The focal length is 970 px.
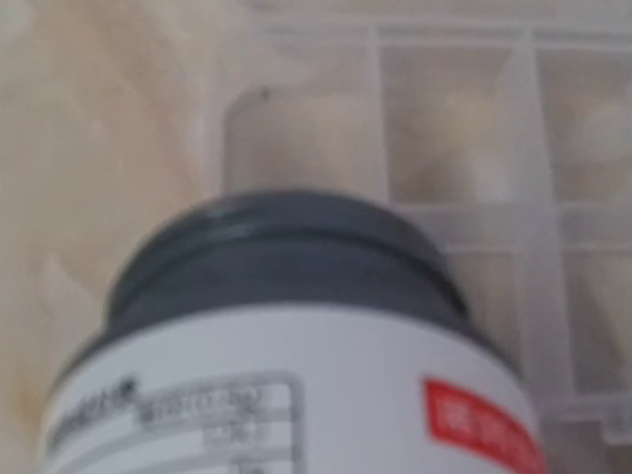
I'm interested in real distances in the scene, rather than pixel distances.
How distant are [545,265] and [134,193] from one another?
0.231 ft

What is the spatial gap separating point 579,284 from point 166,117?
0.250 feet

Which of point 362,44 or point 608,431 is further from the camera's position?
point 362,44

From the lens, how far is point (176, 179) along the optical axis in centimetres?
16.2

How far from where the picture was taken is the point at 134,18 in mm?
173

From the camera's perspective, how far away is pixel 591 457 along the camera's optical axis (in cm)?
15.2

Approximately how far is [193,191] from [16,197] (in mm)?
30

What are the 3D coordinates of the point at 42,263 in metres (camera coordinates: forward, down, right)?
(0.154, 0.004, -0.044)

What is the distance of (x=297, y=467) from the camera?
83 mm

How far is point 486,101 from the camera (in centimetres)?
17.4

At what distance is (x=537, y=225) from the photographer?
0.544 ft

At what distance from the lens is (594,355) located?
0.16 m

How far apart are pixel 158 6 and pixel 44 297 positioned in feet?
0.19

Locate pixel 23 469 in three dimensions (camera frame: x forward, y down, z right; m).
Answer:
(0.141, 0.035, -0.044)

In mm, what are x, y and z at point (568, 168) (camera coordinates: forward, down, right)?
(171, -12, 45)

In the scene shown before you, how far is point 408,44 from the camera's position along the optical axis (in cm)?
17.7

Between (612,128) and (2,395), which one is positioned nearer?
(2,395)

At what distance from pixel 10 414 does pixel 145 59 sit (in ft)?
0.22

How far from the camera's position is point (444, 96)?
0.17 meters

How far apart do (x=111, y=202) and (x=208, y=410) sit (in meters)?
0.08
